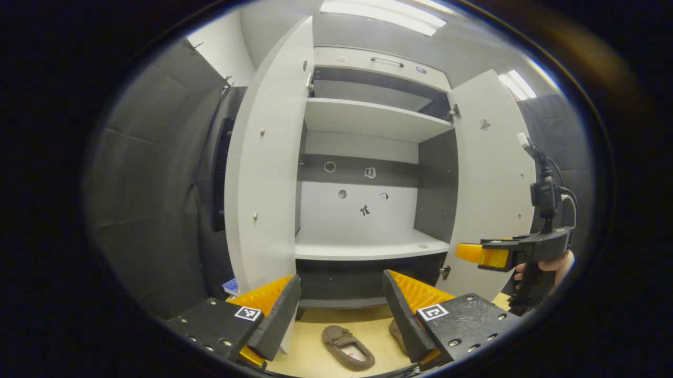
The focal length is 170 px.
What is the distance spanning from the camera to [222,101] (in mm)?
913

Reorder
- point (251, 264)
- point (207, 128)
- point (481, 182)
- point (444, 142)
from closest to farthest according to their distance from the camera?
point (251, 264), point (481, 182), point (444, 142), point (207, 128)

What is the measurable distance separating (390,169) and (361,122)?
241 millimetres

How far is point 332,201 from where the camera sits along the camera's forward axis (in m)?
0.608

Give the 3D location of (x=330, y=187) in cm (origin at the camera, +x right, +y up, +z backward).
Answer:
(-2.3, 1.6, -60.8)

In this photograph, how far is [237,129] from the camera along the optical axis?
0.115m

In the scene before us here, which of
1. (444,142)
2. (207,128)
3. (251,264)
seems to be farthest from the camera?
(207,128)

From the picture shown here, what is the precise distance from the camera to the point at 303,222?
599 mm

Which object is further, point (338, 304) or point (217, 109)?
point (217, 109)

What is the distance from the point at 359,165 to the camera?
61.6 centimetres

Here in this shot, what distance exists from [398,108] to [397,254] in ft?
1.486

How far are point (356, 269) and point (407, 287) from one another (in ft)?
1.780

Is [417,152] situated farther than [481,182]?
Yes

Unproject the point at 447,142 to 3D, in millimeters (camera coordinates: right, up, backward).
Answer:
(381, 195, -468)

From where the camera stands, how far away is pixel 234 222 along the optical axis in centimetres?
11.7

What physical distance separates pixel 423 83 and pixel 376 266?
0.799 metres

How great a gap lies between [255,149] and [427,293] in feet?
0.679

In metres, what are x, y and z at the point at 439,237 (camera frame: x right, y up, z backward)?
(0.348, -0.178, -0.473)

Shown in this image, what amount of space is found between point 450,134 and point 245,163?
596 millimetres

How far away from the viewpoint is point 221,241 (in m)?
0.845

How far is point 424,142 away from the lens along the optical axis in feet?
1.953

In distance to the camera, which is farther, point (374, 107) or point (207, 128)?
point (207, 128)

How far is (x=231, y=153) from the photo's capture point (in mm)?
115
